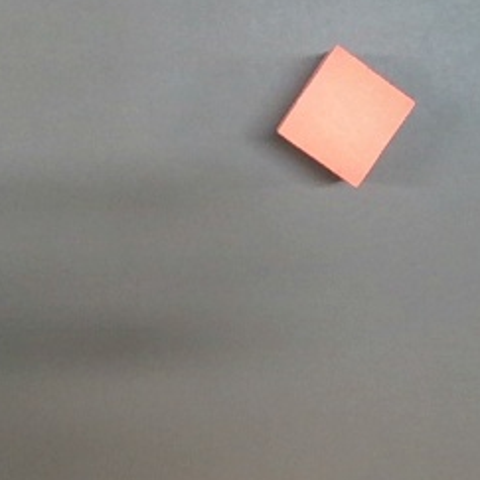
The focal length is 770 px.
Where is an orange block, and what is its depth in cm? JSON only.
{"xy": [346, 113], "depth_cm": 46.0}
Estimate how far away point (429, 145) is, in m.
0.52
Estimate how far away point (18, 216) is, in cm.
54.2
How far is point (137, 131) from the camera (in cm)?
52.4
